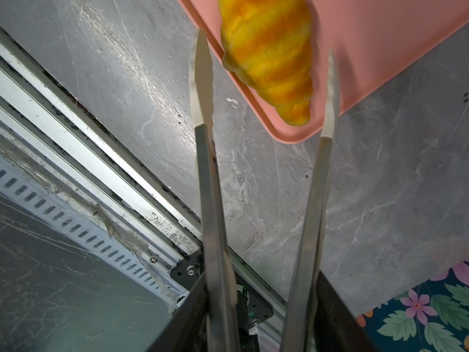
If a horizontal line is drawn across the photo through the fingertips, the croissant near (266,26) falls above it.
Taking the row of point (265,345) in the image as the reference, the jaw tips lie above it.
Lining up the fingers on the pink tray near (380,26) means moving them 12cm to the right and 11cm up.
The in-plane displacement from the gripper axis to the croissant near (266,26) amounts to 1cm to the right and 10cm up.
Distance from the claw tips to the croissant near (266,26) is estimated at 16cm.
